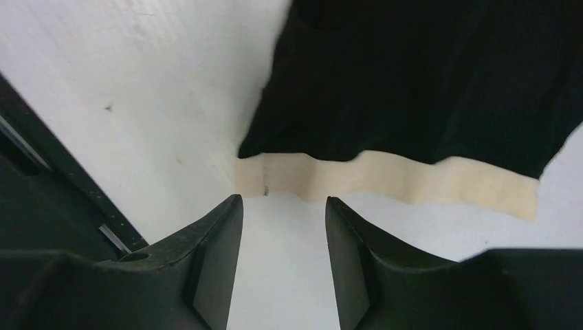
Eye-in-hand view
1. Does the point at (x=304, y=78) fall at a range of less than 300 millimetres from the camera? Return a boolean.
True
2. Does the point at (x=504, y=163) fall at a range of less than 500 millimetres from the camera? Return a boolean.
True
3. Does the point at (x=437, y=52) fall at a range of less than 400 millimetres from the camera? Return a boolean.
True
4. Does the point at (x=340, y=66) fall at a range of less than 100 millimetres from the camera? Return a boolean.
False
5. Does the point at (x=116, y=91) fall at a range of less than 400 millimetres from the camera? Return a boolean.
True
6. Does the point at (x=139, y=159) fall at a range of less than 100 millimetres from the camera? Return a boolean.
False
